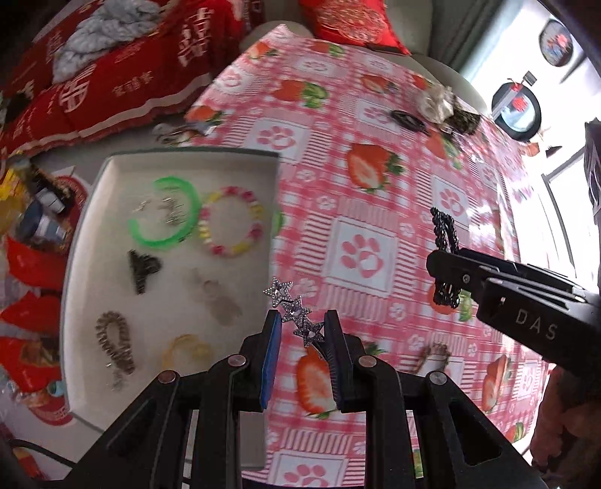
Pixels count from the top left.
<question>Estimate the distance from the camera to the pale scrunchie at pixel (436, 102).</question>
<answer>~31.1 centimeters</answer>
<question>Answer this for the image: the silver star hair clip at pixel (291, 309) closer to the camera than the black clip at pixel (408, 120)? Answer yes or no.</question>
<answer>Yes</answer>
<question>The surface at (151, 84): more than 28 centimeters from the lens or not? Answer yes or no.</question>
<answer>Yes</answer>
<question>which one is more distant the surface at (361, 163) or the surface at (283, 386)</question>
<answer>The surface at (361, 163)</answer>
